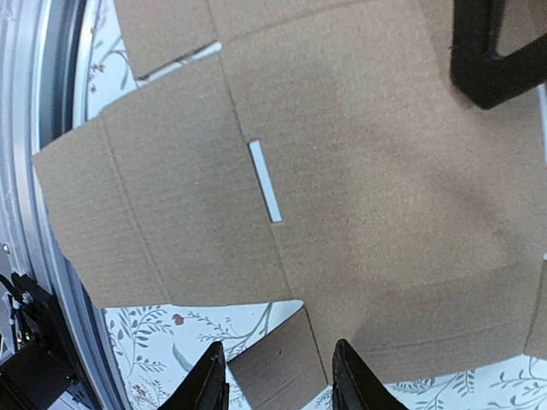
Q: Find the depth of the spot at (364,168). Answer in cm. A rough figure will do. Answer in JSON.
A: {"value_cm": 9}
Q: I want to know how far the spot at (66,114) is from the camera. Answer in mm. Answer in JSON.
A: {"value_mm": 131}
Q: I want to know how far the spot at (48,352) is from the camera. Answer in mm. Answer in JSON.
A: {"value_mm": 191}
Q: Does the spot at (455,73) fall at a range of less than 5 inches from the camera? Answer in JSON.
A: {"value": true}
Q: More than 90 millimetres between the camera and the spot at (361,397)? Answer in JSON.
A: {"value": false}
